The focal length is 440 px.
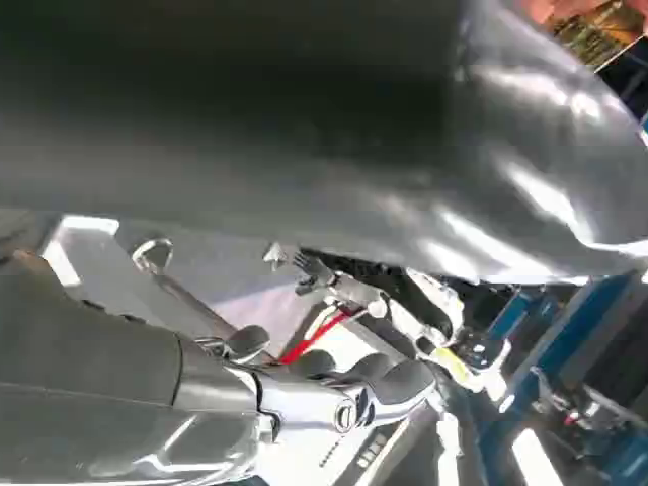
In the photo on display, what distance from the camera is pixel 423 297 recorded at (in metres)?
2.06

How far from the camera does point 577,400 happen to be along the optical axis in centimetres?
196.2

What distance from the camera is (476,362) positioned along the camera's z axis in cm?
203.0

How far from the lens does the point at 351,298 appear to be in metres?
1.98

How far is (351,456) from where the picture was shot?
20.879 feet

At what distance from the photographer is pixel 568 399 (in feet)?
6.50
